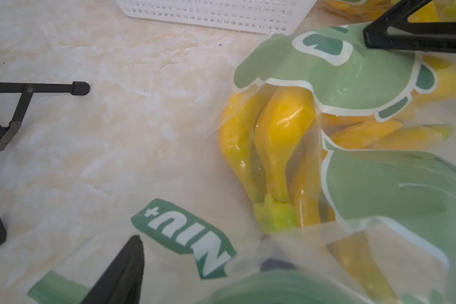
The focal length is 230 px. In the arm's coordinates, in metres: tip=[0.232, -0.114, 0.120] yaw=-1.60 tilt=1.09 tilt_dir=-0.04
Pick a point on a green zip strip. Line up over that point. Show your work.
Green zip strip: at (283, 288)
Spot straight below the gripper: (200, 271)
Error right in the image ≈ 0.024 m
Error up in the image ≈ -0.013 m
Image right, in the arm's axes = (cos(yaw), sin(yaw)) = (cos(-1.60), sin(-1.60)) = (-0.029, -1.000)
Image up, in the arm's axes = (-sin(yaw), cos(yaw)) = (1.000, -0.029)
Move = error right * image right + error up * image up = 0.024 * (-0.029, -1.000) + (-0.013) * (1.000, -0.029) = (-0.014, -0.024) m
Target = tip + move = (0.232, -0.114) + (-0.014, -0.024) = (0.218, -0.138) m
Distance to move = sqrt((-0.014)^2 + (-0.024)^2) = 0.028 m
Lined up before moving (within 0.02 m)? 0.028 >= 0.02, so no
